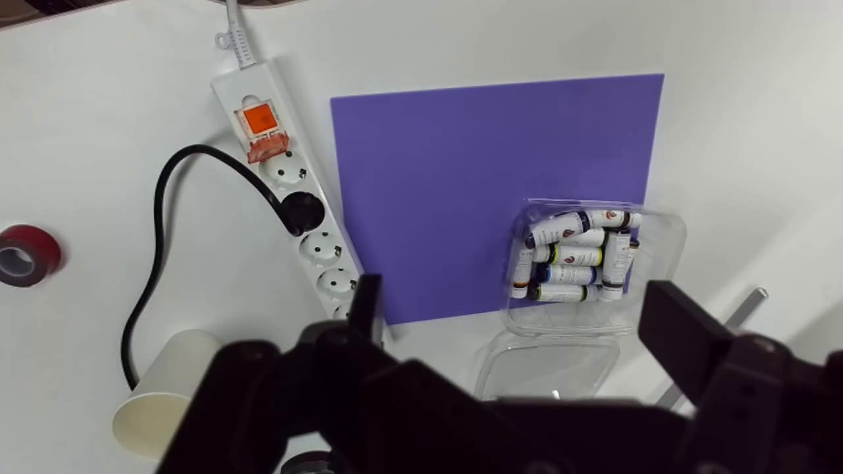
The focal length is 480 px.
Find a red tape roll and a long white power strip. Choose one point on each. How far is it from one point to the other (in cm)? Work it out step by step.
Red tape roll: pixel (46, 250), depth ≈ 43.5 cm
Long white power strip: pixel (328, 231), depth ≈ 45.3 cm
Offset in the image plane ≈ 25.1 cm
Depth offset = 45.3 - 43.5 = 1.8 cm
Straight-line distance = √(offset in the image plane² + depth offset²) = √(25.1² + 1.8²) = 25.2 cm
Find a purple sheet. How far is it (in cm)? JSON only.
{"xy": [428, 198], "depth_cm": 49.1}
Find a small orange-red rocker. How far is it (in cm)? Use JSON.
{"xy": [261, 118], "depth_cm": 39.5}
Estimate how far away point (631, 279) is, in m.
0.579
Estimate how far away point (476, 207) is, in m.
0.505
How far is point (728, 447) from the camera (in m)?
0.074
